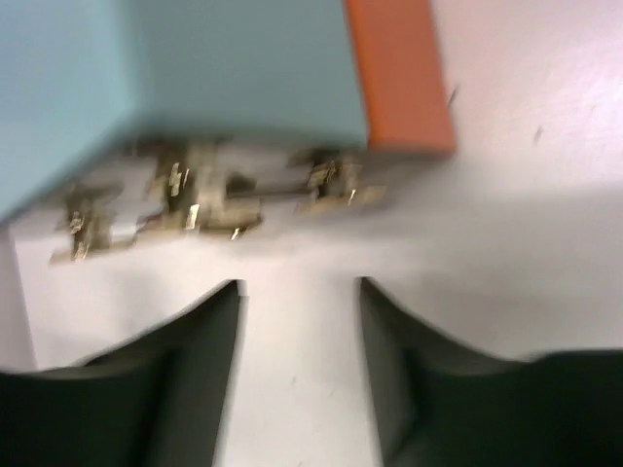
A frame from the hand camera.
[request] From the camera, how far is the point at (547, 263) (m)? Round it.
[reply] It's about 0.16 metres away.
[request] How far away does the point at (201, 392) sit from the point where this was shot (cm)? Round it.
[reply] Estimated at 9 centimetres.
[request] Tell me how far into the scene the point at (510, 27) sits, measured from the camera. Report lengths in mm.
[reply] I'd say 152 millimetres.
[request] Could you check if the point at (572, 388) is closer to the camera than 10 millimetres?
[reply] no
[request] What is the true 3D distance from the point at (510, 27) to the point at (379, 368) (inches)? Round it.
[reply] Approximately 6 inches.
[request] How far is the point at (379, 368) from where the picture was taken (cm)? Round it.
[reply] It's about 9 centimetres away.
